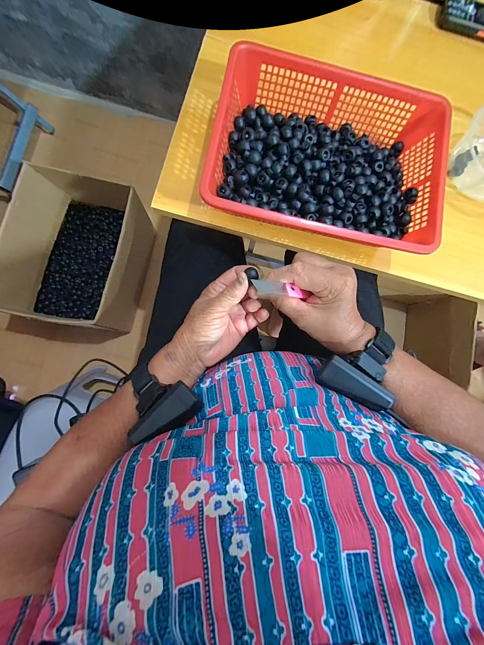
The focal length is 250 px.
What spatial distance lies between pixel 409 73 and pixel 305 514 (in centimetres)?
75.6

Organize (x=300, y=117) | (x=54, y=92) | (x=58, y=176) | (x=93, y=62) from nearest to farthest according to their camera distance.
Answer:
(x=300, y=117) < (x=58, y=176) < (x=93, y=62) < (x=54, y=92)

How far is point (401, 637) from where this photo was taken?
0.358 feet

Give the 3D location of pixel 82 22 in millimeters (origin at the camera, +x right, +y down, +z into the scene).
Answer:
(-431, -811, 684)

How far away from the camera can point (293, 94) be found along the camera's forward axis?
1.166 ft

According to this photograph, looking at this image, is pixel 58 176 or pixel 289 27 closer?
pixel 289 27

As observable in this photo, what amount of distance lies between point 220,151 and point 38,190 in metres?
0.613

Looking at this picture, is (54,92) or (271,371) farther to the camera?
(54,92)

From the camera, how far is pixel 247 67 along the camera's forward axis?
0.329 m

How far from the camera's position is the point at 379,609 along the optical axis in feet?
0.382

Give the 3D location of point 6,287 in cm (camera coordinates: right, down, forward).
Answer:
(-57.8, -8.5, 62.1)

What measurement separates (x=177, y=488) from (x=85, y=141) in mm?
1162

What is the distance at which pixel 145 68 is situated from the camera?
2.508ft

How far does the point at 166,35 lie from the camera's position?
2.205 feet

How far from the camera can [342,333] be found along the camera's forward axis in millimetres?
267

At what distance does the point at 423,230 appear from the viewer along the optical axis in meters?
0.325

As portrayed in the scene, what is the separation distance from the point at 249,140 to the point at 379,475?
369mm

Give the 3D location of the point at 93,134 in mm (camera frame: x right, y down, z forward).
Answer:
(-525, -667, 897)

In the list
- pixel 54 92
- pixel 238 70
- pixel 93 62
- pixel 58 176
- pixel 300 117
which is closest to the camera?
pixel 238 70

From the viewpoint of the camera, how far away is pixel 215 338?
0.953ft

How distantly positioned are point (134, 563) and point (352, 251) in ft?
1.323

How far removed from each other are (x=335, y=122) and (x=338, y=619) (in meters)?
0.513
